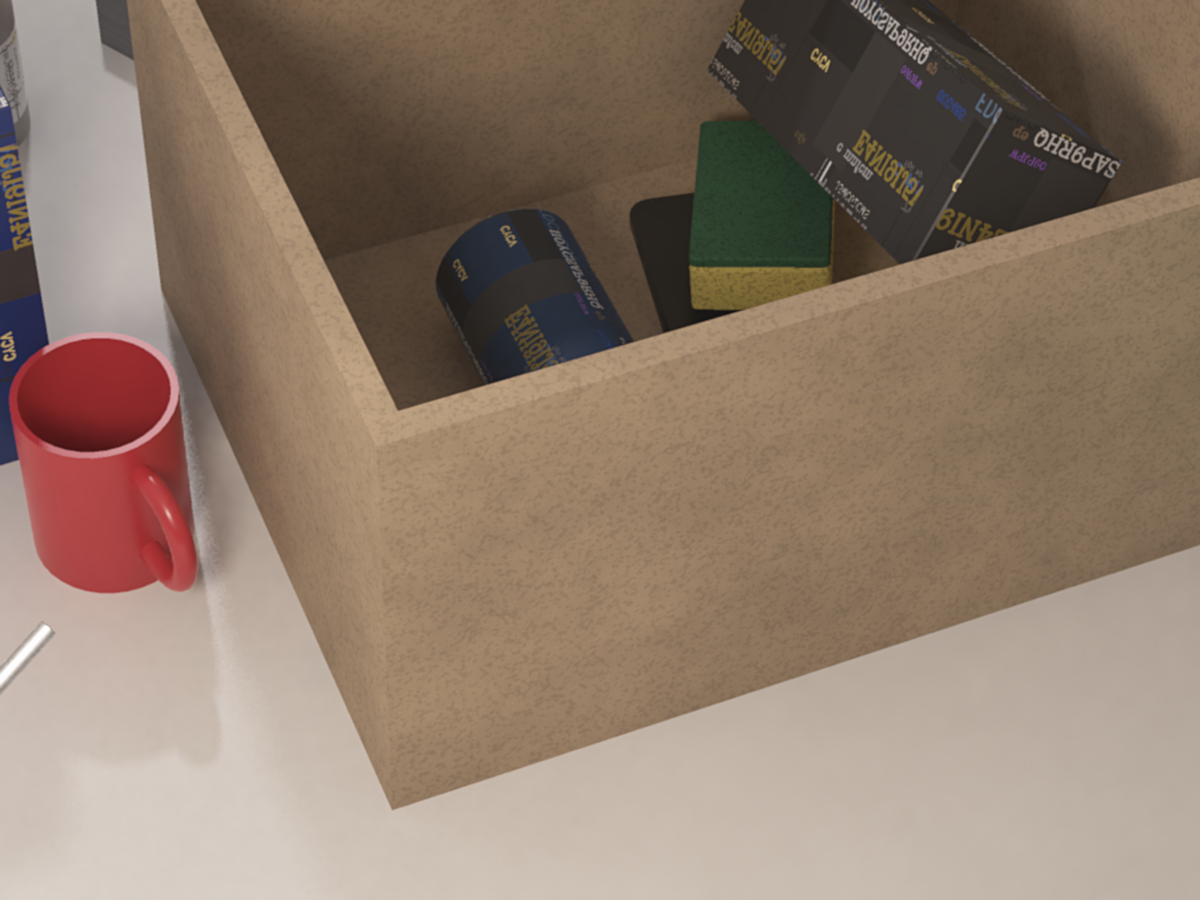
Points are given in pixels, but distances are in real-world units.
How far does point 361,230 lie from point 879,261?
0.24 m

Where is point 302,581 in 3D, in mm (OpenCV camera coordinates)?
(-121, 53, 1246)

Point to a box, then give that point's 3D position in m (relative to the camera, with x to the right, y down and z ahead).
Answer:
[909,121], at (0.124, -0.132, 1.230)

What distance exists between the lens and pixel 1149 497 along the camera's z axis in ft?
4.12

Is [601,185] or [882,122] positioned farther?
[601,185]

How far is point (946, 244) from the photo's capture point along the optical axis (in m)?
1.20

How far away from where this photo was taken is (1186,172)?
1270mm

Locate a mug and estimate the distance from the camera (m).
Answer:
(113, 493), 1.219 m

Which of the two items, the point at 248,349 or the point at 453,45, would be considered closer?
the point at 248,349

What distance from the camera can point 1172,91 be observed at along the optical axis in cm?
126.1

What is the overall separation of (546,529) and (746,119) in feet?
1.26

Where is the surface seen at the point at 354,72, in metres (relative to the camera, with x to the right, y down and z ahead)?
(-0.105, -0.161, 1.311)

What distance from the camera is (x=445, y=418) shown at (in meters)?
1.04

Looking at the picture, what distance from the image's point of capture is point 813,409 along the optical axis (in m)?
1.12

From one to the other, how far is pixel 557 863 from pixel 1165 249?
0.33 metres

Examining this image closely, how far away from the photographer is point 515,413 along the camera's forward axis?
1.05 meters

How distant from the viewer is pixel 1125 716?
1.24 metres

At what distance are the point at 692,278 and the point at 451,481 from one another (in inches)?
12.12

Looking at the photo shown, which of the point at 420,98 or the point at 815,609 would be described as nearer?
the point at 815,609
